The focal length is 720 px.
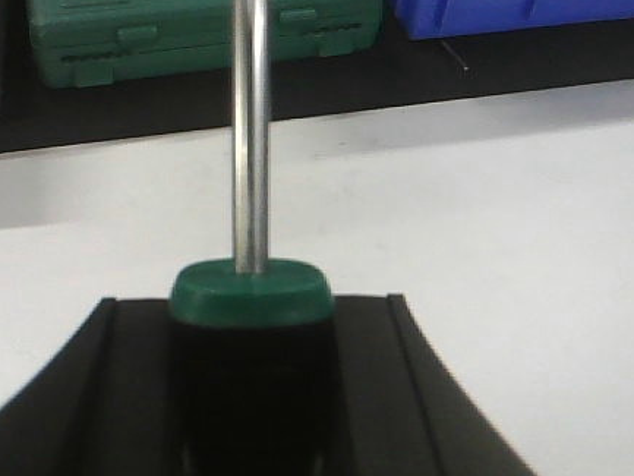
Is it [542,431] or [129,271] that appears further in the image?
[129,271]

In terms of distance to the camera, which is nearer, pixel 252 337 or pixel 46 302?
pixel 252 337

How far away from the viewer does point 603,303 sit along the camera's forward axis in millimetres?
614

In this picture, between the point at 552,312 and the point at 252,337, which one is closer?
the point at 252,337

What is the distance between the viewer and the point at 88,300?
563 mm

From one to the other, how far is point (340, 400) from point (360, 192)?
58.5cm

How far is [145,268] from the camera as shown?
58.9cm

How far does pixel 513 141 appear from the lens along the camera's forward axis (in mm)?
735

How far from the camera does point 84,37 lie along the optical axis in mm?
627

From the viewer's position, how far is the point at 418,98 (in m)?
0.757

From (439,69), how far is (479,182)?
0.144 metres

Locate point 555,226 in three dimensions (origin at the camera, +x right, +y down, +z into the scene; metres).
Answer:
(0.209, -0.012, 0.666)

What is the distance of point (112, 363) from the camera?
9.4cm

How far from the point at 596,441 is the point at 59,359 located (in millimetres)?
510

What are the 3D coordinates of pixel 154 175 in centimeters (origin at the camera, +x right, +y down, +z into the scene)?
(-15.0, -5.8, 65.8)

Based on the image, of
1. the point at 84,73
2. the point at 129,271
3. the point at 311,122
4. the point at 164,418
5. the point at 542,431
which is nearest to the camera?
the point at 164,418

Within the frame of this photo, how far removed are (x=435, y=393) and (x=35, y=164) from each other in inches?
24.78

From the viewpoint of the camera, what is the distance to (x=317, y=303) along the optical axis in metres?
0.101

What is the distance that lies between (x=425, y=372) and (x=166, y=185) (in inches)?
22.85

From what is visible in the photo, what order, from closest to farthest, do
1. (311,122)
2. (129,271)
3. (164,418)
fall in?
(164,418)
(129,271)
(311,122)

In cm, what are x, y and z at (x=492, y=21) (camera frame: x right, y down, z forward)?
(18.6, -23.0, 77.0)

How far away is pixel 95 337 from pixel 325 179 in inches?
22.97

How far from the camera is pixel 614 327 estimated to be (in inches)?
23.66
